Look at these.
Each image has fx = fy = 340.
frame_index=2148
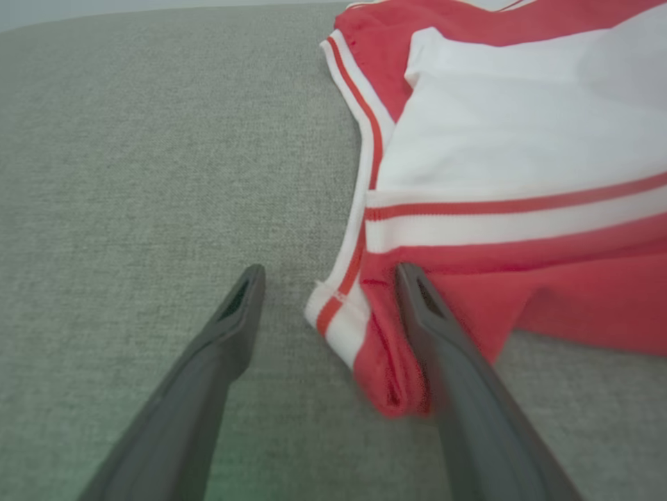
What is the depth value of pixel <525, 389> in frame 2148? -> 0.088 m
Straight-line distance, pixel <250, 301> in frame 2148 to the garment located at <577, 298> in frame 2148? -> 0.091 m
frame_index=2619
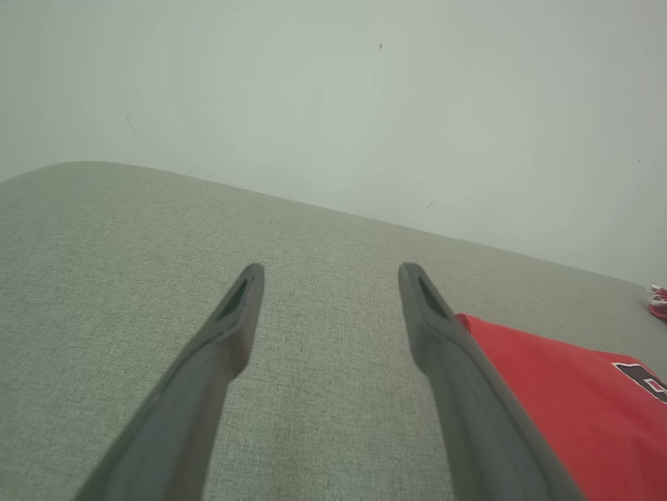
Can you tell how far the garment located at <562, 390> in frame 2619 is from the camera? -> 0.236 m
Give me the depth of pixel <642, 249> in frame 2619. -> 0.758 m
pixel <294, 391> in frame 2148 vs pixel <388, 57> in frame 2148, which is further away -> Pixel <388, 57> in frame 2148
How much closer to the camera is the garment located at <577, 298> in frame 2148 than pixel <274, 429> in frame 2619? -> 0.098 m
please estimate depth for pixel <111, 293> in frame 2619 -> 0.241 m
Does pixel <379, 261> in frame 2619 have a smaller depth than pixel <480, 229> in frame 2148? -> No
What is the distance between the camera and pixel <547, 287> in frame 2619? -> 0.446 m
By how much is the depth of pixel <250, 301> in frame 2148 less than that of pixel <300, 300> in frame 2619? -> 0.194 m
